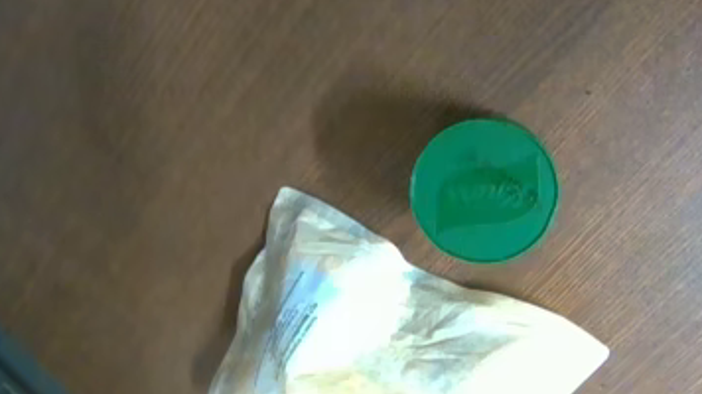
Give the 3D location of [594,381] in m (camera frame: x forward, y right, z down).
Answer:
(0.368, 0.140, 0.106)

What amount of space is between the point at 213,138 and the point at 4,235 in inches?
7.03

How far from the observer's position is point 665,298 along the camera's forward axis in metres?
0.352

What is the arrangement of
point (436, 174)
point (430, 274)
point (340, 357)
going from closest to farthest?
point (436, 174), point (340, 357), point (430, 274)

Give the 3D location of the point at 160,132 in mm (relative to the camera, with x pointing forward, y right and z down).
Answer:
(410, -122, -41)

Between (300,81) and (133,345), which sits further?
(133,345)

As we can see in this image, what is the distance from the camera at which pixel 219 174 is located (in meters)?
0.404

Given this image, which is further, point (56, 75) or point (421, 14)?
point (56, 75)

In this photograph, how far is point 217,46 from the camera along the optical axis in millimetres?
393

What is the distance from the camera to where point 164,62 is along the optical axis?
403mm

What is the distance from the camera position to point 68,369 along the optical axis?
45.2 cm

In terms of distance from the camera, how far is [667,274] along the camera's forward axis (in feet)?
1.149

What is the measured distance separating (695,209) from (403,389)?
0.600 feet

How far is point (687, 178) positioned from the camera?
1.119ft

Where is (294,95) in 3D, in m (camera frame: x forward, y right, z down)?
(0.386, -0.034, -0.061)

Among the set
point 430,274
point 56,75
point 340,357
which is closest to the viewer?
point 340,357

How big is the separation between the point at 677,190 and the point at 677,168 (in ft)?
0.038

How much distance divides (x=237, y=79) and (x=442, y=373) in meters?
0.211

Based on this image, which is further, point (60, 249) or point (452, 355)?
point (60, 249)

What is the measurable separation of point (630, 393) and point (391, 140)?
0.198 metres

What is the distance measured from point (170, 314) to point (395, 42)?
23.0cm

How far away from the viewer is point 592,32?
0.342 meters

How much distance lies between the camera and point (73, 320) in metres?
0.445
